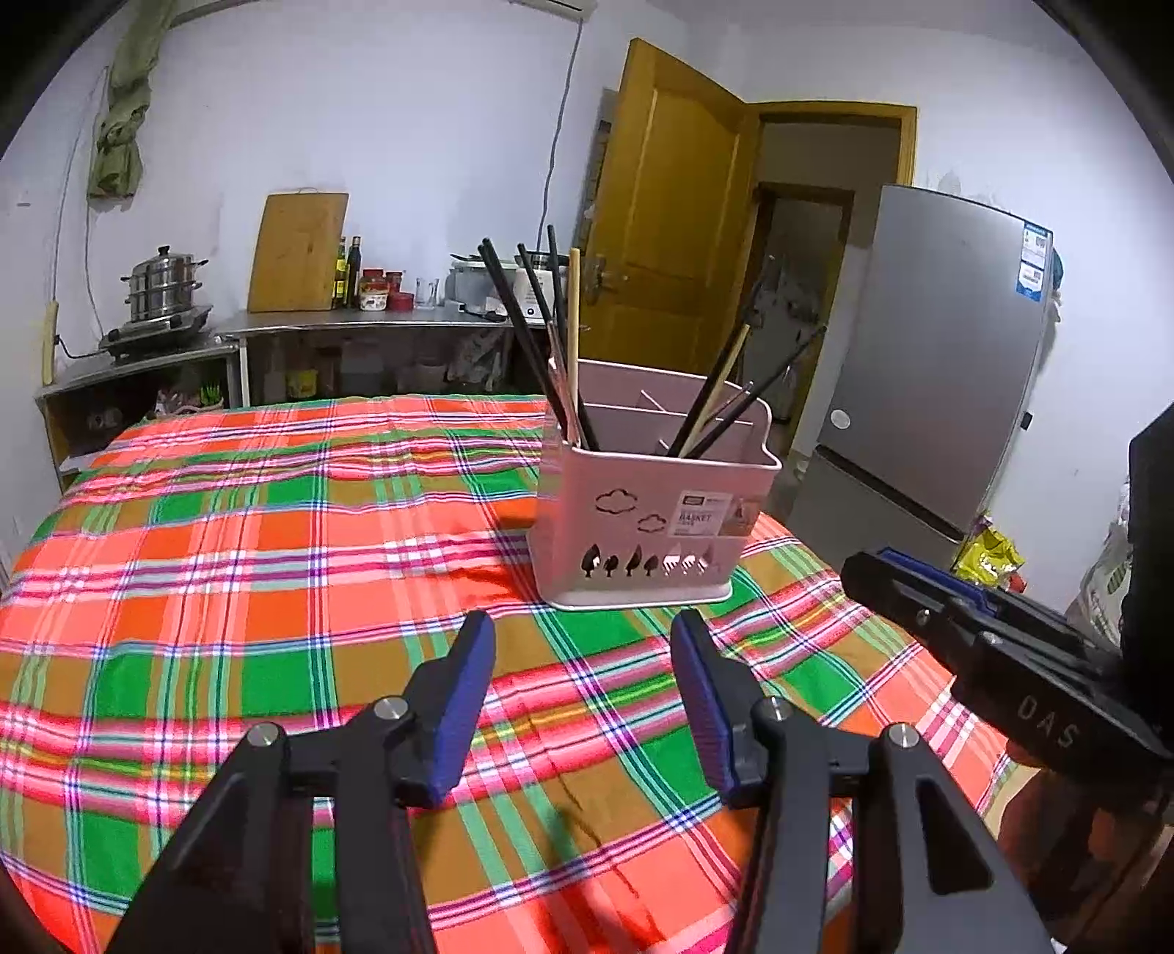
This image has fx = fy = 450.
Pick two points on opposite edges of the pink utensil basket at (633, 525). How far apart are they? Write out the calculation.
Real size ≈ 17.3 cm
Edges: (638, 607), (673, 372)
Size in the image = √((673 - 638)² + (607 - 372)²) = 238 px
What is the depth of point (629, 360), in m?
1.75
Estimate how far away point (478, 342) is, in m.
1.57
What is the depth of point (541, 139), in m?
1.38
